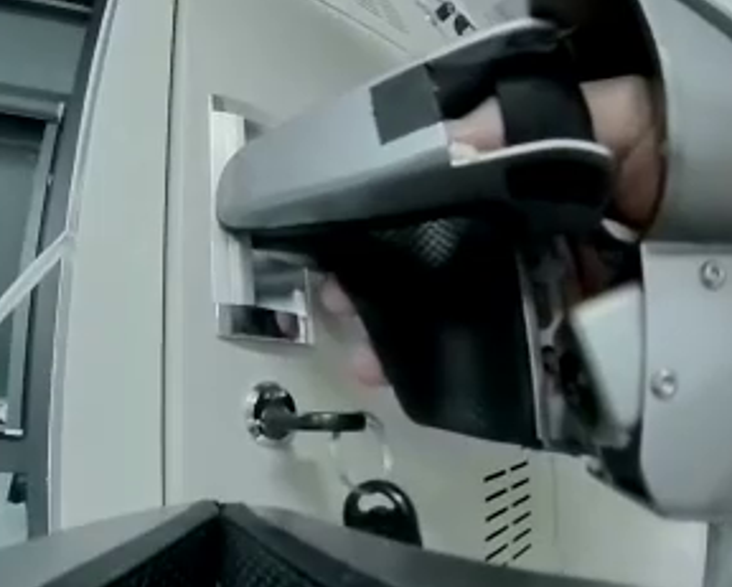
Any key lock in view? Yes or no?
=> yes
What's the camera's distance to point [224, 278]? [inches] No need to be exact.
=> 5 inches
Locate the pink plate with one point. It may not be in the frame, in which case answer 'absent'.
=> absent
